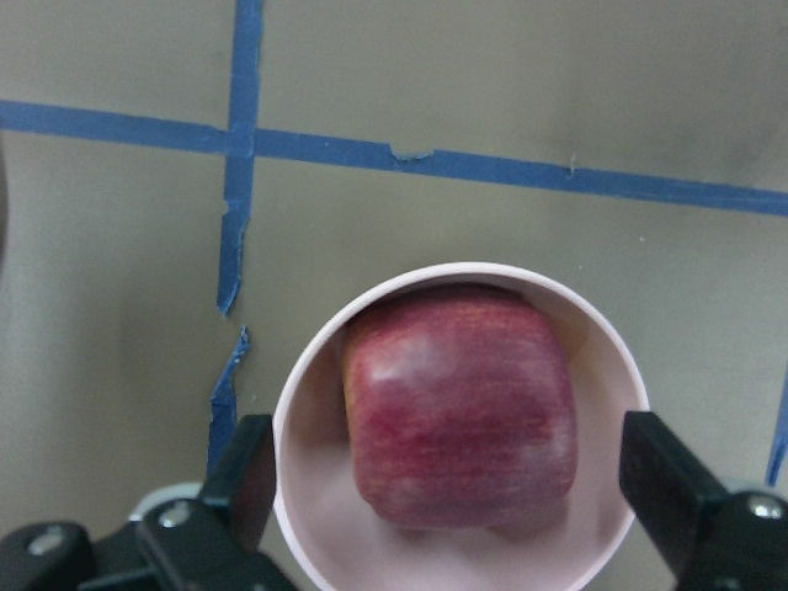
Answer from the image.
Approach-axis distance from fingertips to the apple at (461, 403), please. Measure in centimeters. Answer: 1.0 cm
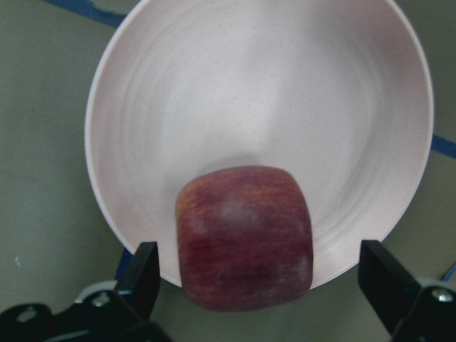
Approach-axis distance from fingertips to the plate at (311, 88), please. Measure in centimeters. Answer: 6.1 cm
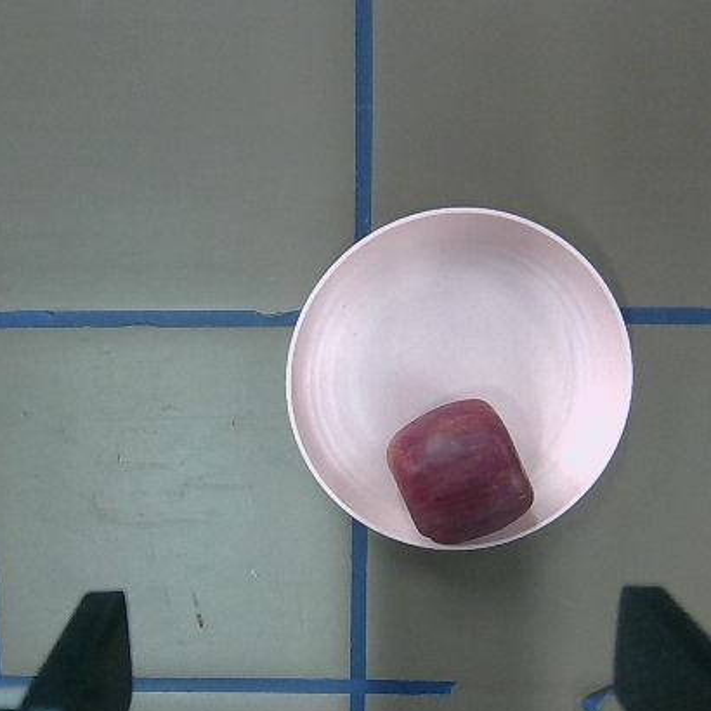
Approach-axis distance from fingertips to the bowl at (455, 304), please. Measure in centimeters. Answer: 33.7 cm
